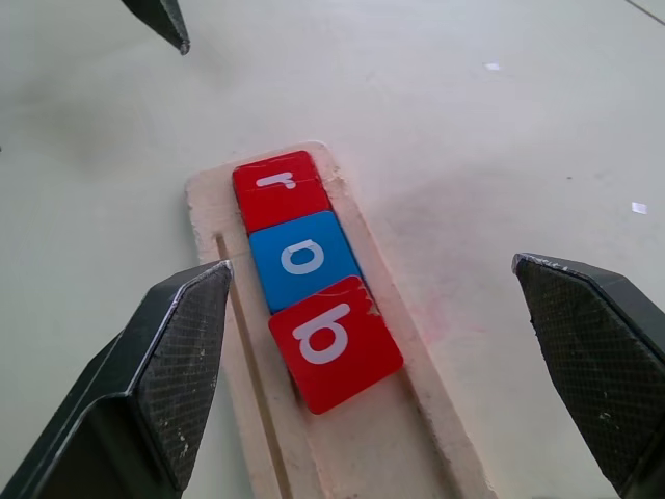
(1) how about the wooden tray @ (344, 438), is it farther than 0.2 m from the camera
(Y/N)
Solution: N.
(2) depth of the spot at pixel (356, 253)
[metres]
Solution: 0.143
(3) Could you work out the distance between the wooden tray @ (344, 438) and the spot at pixel (356, 253)? [metres]
Solution: 0.059
(4) Under 0.05 m from the camera, the spot at pixel (549, 263)? (Y/N)
Solution: N.
(5) Could you work out the distance between the spot at pixel (190, 243) and the spot at pixel (301, 69)? [metres]
Solution: 0.107
